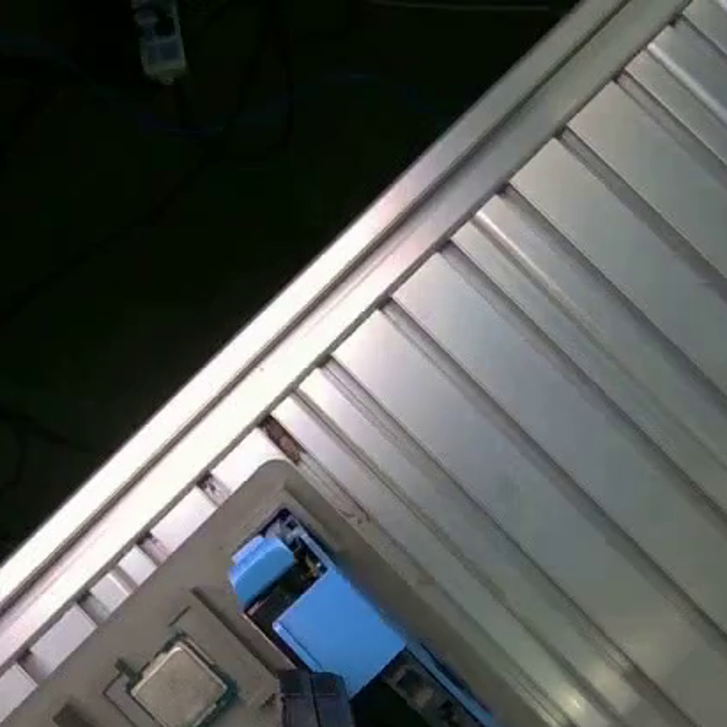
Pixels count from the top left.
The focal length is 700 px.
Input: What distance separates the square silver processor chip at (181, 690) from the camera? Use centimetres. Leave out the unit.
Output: 30
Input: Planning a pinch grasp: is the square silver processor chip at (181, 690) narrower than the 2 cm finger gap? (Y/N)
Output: N
